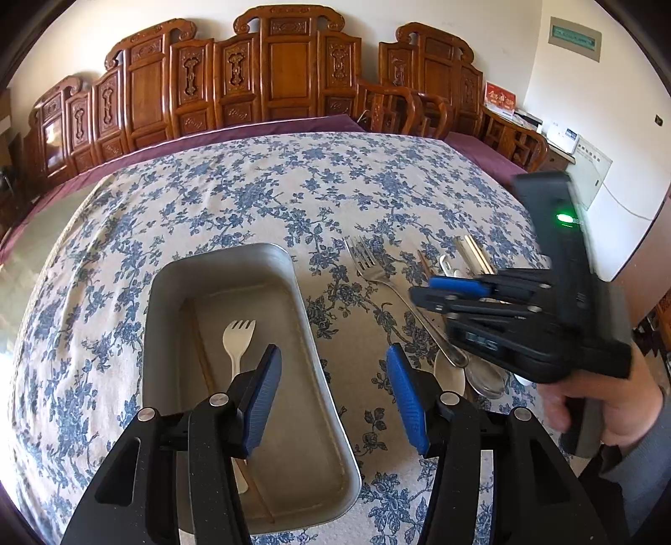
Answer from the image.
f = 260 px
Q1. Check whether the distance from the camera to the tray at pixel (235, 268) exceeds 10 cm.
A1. yes

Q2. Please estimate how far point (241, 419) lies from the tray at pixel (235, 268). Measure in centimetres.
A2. approx 17.6 cm

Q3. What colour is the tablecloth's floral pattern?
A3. Blue

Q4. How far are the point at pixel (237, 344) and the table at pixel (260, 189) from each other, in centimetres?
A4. About 26.9 cm.

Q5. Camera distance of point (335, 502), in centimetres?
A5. Close to 13.0 cm.

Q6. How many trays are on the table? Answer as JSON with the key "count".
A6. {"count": 1}

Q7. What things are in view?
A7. A table with a patterned cloth, a tray, forks, spoons, chopsticks, carved wooden seating, and a hand holding a black gripper device.

